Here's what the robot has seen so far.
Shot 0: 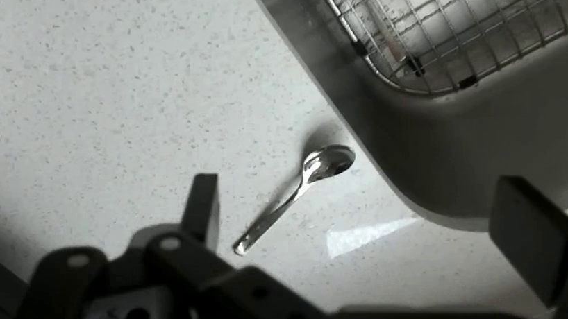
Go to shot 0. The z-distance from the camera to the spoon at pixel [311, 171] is 42.2 cm.
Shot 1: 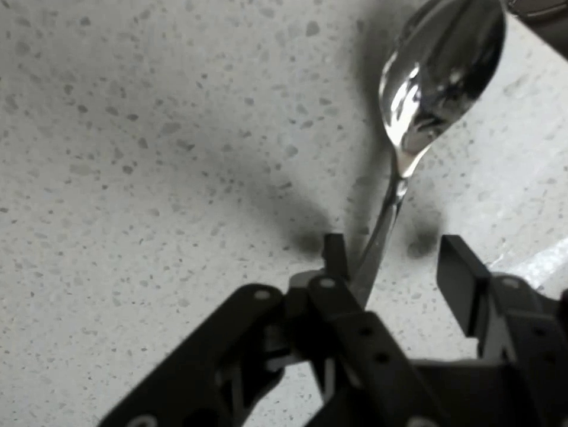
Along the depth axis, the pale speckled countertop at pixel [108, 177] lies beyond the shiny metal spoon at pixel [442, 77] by 3.6 cm.
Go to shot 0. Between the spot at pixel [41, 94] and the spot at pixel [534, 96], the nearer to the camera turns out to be the spot at pixel [41, 94].
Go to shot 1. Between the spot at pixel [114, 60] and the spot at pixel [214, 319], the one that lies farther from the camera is the spot at pixel [114, 60].
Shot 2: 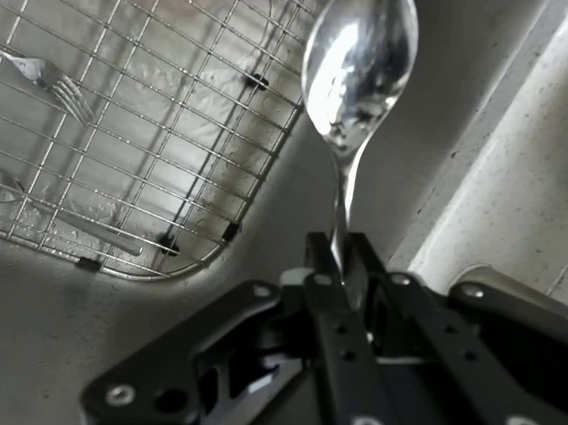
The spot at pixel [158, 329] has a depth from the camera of 40.0 cm.
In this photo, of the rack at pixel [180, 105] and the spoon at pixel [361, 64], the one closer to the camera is the spoon.
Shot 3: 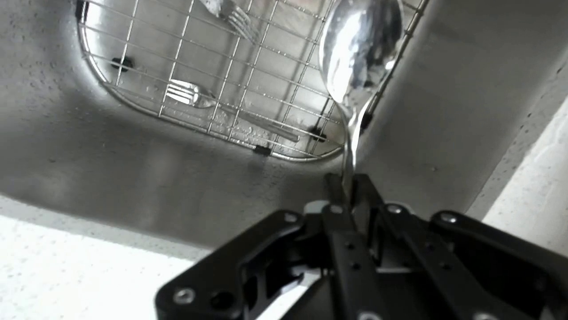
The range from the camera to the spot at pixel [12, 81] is 27.9 cm.
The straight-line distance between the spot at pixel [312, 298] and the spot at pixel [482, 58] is 31.5 cm.
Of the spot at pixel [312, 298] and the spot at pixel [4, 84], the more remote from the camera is the spot at pixel [4, 84].
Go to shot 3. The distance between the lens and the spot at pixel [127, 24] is 37.0 cm.
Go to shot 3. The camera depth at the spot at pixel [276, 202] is 35.9 cm.
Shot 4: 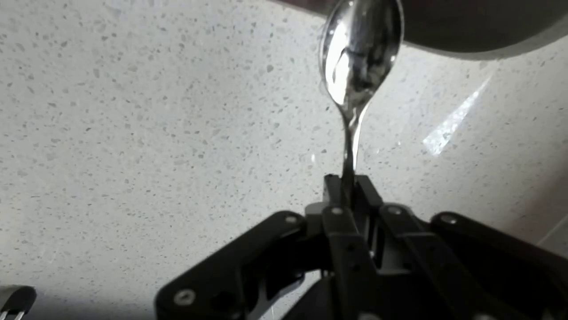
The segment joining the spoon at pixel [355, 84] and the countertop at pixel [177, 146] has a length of 13.7 cm.
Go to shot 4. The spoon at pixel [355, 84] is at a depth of 14.3 cm.
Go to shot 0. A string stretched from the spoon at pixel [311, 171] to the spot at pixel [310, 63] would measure 8.9 cm.
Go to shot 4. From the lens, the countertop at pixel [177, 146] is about 22.7 cm away.
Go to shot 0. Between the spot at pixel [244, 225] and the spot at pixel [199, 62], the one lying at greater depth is the spot at pixel [244, 225].
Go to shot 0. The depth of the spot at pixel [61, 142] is 40.6 cm.
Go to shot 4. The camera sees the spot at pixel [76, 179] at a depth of 23.2 cm.
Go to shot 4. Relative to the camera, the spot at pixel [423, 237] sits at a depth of 10.3 cm.
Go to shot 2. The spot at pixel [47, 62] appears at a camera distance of 35.5 cm.
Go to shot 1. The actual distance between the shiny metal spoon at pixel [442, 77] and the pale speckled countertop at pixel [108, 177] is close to 11.9 cm.
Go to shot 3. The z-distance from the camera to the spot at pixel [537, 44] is 25.8 cm.
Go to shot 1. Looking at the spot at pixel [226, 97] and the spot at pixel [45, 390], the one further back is the spot at pixel [45, 390].
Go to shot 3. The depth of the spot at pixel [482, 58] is 30.8 cm.
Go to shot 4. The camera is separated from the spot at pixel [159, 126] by 21.7 cm.
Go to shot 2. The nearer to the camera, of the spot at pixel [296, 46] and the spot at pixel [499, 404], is the spot at pixel [499, 404].
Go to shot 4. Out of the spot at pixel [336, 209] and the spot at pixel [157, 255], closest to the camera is the spot at pixel [336, 209].
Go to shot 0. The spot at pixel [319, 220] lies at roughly 46.1 cm from the camera.
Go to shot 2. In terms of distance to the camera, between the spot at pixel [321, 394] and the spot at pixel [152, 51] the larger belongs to the spot at pixel [152, 51].
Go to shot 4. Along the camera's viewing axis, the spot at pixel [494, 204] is 30.6 cm out.
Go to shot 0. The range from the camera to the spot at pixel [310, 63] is 39.4 cm.
